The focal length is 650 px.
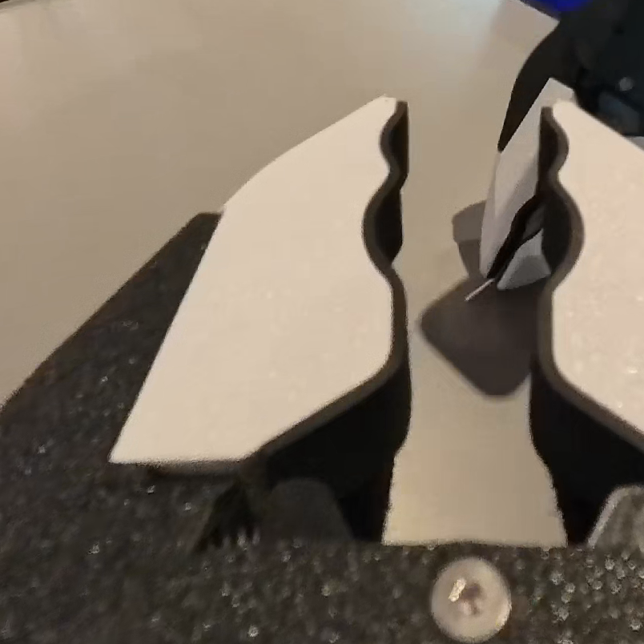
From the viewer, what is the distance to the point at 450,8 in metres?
0.461

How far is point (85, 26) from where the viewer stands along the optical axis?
34.3 cm

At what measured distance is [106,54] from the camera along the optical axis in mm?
333

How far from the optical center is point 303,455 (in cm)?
7.3

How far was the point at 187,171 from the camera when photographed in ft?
0.962

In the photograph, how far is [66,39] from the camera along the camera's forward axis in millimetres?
332

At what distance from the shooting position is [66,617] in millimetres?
65

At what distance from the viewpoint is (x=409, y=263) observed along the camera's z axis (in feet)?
0.939

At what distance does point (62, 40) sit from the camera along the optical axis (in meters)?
0.332
